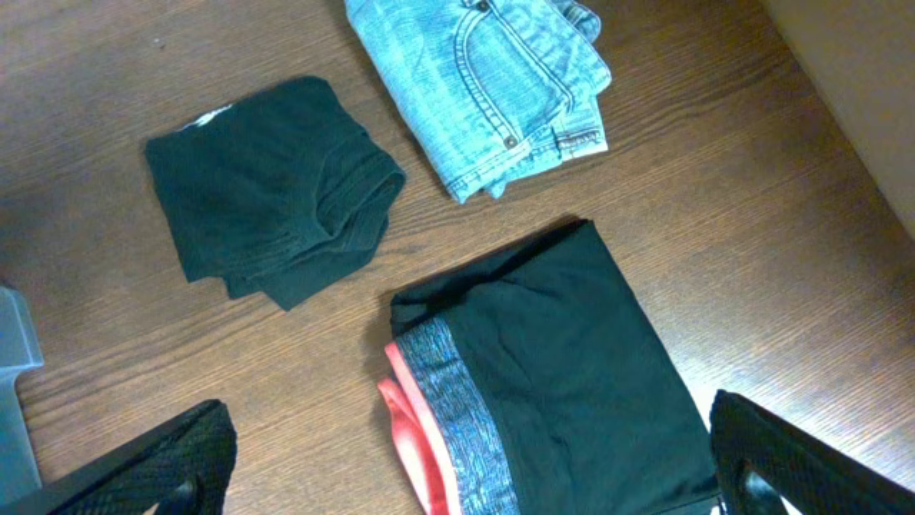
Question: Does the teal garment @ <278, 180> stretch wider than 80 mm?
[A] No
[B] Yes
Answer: B

